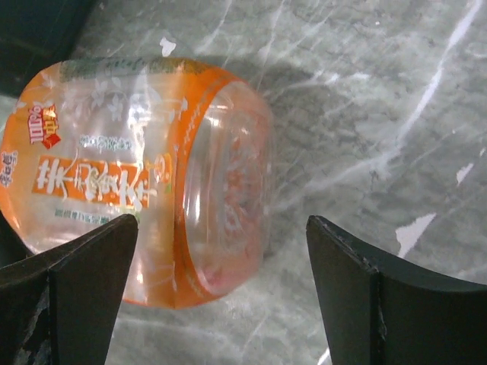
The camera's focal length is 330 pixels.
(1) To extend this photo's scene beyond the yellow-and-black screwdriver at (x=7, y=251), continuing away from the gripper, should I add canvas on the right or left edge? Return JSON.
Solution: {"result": "left"}
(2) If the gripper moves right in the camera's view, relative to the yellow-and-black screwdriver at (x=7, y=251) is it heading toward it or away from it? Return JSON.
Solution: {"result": "away from it"}
